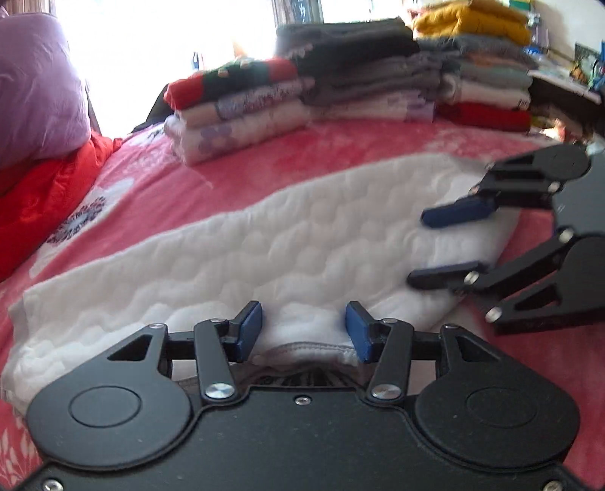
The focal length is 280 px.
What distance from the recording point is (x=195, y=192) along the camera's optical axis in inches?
11.77

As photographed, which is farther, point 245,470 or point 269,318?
point 269,318

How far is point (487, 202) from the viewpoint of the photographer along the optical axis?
0.145 m

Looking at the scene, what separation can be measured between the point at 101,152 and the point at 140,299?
0.564m

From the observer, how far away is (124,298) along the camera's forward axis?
165mm

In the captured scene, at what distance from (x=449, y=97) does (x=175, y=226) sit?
0.471 m

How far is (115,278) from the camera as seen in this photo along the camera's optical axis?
17.2 cm

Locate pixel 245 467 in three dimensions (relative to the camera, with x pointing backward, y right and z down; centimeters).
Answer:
(-3.8, -1.0, 4.1)

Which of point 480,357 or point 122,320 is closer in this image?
point 480,357

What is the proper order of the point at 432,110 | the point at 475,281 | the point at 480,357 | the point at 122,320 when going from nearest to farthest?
the point at 480,357, the point at 475,281, the point at 122,320, the point at 432,110

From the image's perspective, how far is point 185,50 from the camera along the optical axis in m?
2.468

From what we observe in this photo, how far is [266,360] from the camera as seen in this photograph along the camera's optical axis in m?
0.124

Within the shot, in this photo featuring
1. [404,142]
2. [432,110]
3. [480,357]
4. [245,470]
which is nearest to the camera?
[245,470]

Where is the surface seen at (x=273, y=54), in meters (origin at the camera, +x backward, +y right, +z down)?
(-0.398, -0.050, -0.319)

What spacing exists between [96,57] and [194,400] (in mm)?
3241

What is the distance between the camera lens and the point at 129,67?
2.146 m

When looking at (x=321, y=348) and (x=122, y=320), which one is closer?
(x=321, y=348)

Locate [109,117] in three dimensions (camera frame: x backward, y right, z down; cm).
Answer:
(-223.4, -204.8, -133.2)

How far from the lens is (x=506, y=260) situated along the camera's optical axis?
176mm

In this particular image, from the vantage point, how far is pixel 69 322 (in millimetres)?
152

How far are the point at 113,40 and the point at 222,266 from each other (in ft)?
10.620

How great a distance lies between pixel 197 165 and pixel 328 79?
0.248 meters

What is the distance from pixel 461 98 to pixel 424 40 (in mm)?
130
